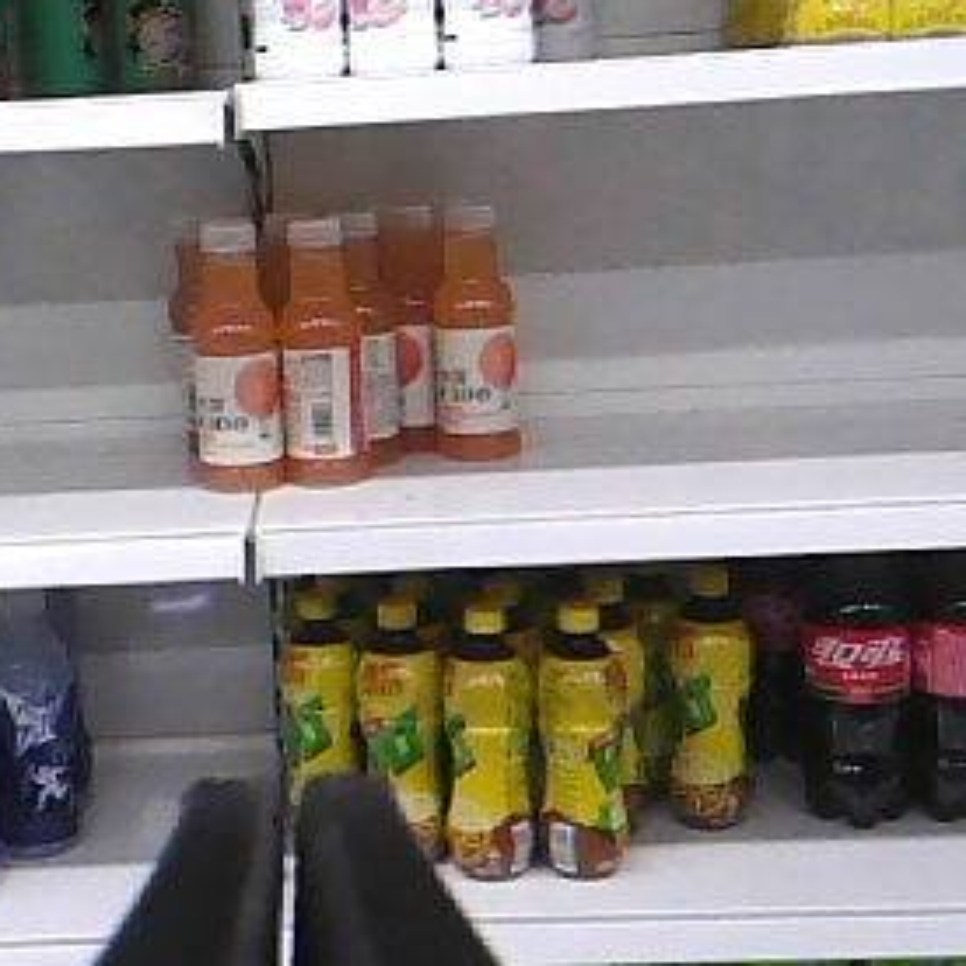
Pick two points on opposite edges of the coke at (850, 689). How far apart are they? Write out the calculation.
Physical size ≈ 7.4 cm
Edge pixels: (806, 689), (908, 689)
Size in the image = 908 - 806 = 102 px
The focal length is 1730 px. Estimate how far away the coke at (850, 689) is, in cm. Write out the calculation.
Depth = focal length * physical size / size in the image = 1730 * 7.4 / 102 = 125.5 cm
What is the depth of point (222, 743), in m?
1.577
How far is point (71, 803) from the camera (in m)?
1.402
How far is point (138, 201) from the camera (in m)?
1.469
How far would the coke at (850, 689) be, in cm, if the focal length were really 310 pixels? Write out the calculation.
Depth = focal length * physical size / size in the image = 310 * 7.4 / 102 = 22.5 cm
